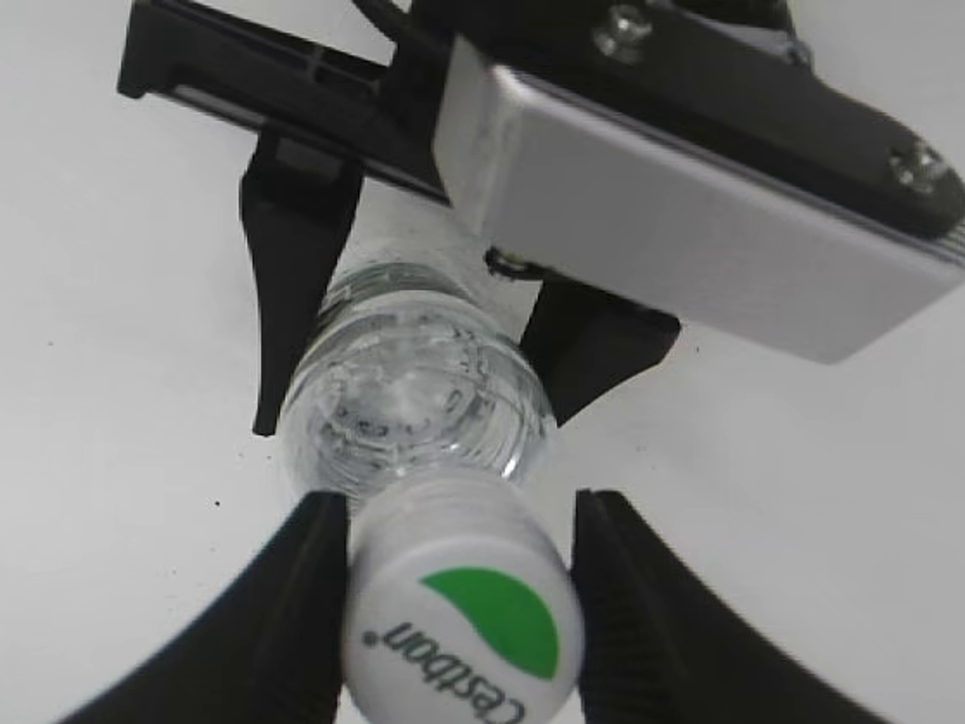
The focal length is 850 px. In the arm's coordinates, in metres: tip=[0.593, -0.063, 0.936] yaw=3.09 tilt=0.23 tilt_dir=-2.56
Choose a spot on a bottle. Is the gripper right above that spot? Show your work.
Bottle: pixel (393, 406)
Going straight down, the gripper lands at: (464, 561)
Offset right in the picture ≈ -0.004 m
Offset up in the picture ≈ 0.008 m
Picture right, in the arm's axes = (cos(yaw), sin(yaw)) = (cos(3.09), sin(3.09)) = (-0.999, 0.052)
Picture up, in the arm's axes = (-sin(yaw), cos(yaw)) = (-0.052, -0.999)
Move = offset right · picture right + offset up · picture up = -0.004 · (-0.999, 0.052) + 0.008 · (-0.052, -0.999) = (0.004, -0.008) m
Target = tip + move = (0.593, -0.063) + (0.004, -0.008) = (0.597, -0.071) m
Distance to move = √(0.004² + (-0.008)²) = 0.009 m
Lined up (within 0.02 m)? 0.009 < 0.02, so yes
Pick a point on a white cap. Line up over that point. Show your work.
White cap: pixel (462, 635)
Going straight down, the gripper lands at: (464, 561)
Offset right in the picture ≈ -0.004 m
Offset up in the picture ≈ 0.002 m
Picture right, in the arm's axes = (cos(yaw), sin(yaw)) = (cos(3.09), sin(3.09)) = (-0.999, 0.052)
Picture up, in the arm's axes = (-sin(yaw), cos(yaw)) = (-0.052, -0.999)
Move = offset right · picture right + offset up · picture up = -0.004 · (-0.999, 0.052) + 0.002 · (-0.052, -0.999) = (0.004, -0.002) m
Target = tip + move = (0.593, -0.063) + (0.004, -0.002) = (0.597, -0.065) m
Distance to move = √(0.004² + (-0.002)²) = 0.004 m
Lined up already (within 0.02 m)? 0.004 < 0.02, so yes
